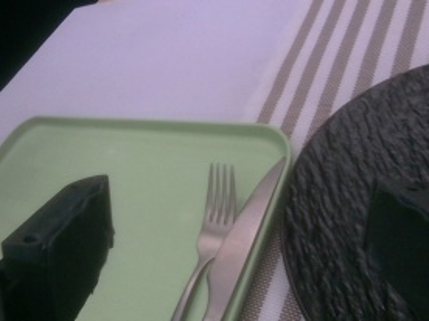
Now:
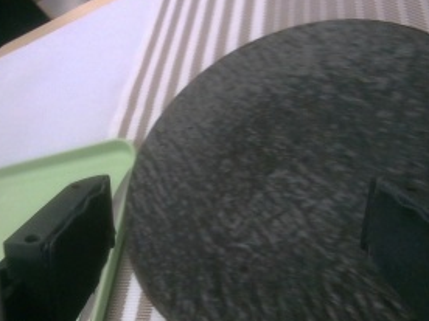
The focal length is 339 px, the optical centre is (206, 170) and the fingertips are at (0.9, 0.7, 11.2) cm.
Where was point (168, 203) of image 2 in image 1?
[337, 223]
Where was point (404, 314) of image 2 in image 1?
out of view
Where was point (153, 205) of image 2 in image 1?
[317, 219]
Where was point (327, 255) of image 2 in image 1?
out of view
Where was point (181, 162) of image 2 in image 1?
[354, 176]
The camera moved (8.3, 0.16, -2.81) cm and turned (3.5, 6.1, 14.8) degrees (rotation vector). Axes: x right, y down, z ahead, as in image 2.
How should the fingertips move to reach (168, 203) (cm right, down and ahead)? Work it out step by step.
Match in image 1: (337, 223)
Lens distortion: small
Corrected for the turn = (337, 223) rotated by (-3.5, -6.1, -14.8) degrees = (310, 212)
Parallax in x = 310 - 168 = 142 px
Pixels from centre = 310 - 206 = 104 px
Depth = (focal length × move right - pixels from centre × move ahead) / parallax = (339 × 8.3 - 104 × (-2.81)) / 142 = (2813.7 - (-292.24)) / 142 = 3105.94 / 142 = 21.9 cm
Right of the camera = (x - centre x) × depth / focal length = (168 - 206) × 21.9 / 339 = -2.5 cm
Down from the camera = (y - centre y) × depth / focal length = (203 - 170) × 21.9 / 339 = 2.1 cm
Offset = (right, down, depth) - fingertips = (-2.5, 2.1, 21.9) - (0.9, 0.7, 11.2) = (-3.4, 1.4, 10.7) cm
Between the fingers? no
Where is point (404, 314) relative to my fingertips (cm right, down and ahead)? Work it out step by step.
Match in image 1: out of view, so can't triangulate
Depth ≈ 12.5 cm
Right of the camera = (x - centre x) × depth / focal length = (404 - 206) × 12.5 / 339 = 7.3 cm
Down from the camera = (y - centre y) × depth / focal length = (314 - 170) × 12.5 / 339 = 5.3 cm
Offset = (right, down, depth) - fingertips = (7.3, 5.3, 12.5) - (0.9, 0.7, 11.2) = (6.4, 4.6, 1.3) cm
Between the fingers? no
